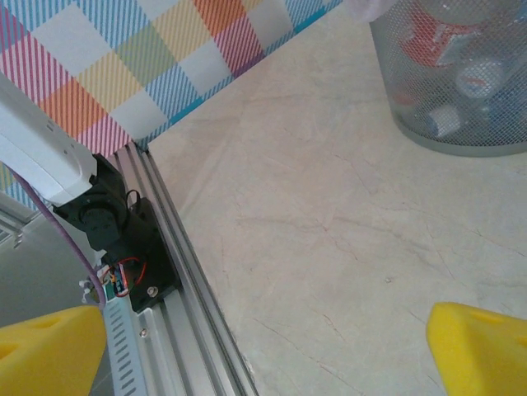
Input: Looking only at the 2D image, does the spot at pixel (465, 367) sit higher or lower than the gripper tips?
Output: lower
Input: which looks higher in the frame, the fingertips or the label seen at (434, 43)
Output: the label seen at (434, 43)
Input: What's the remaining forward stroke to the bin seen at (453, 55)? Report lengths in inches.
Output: 9.0
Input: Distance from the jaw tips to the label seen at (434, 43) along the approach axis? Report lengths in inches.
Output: 9.2
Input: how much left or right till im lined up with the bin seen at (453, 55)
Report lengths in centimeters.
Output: right by 16.1
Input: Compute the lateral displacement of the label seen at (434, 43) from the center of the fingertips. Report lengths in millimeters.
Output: right by 144
